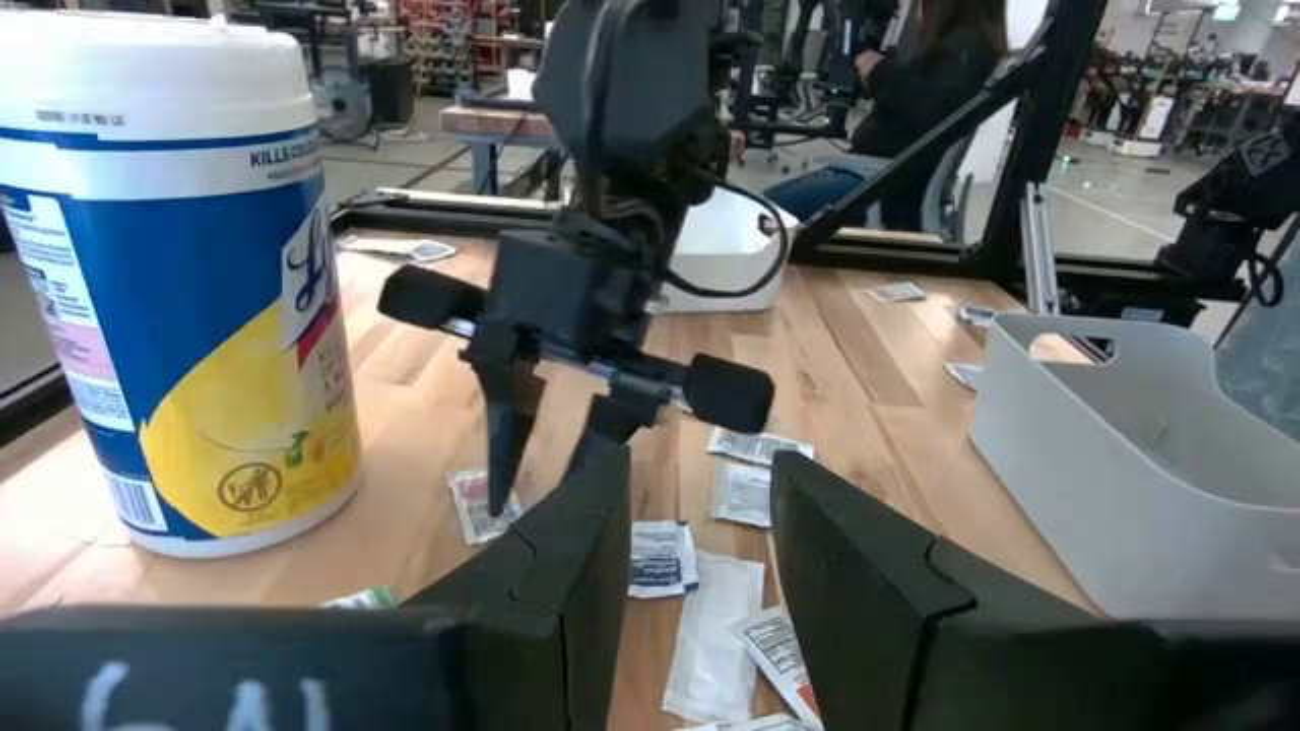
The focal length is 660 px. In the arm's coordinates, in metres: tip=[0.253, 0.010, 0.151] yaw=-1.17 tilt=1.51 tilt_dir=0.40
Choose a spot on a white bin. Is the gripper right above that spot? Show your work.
White bin: pixel (1148, 476)
Spot straight below the gripper: below the image
Error right in the image ≈ 0.200 m
Error up in the image ≈ 0.138 m
Image right, in the arm's axes = (cos(yaw), sin(yaw)) = (cos(-1.17), sin(-1.17)) = (0.390, -0.921)
Image up, in the arm's axes = (-sin(yaw), cos(yaw)) = (0.921, 0.390)
Move = error right * image right + error up * image up = 0.200 * (0.390, -0.921) + 0.138 * (0.921, 0.390) = (0.205, -0.130) m
New position = tip + move = (0.253, 0.010) + (0.205, -0.130) = (0.458, -0.120) m
Length of the move = sqrt(0.205^2 + (-0.130)^2) = 0.243 m
Lined up (within 0.02 m)? 0.243 >= 0.02, so no
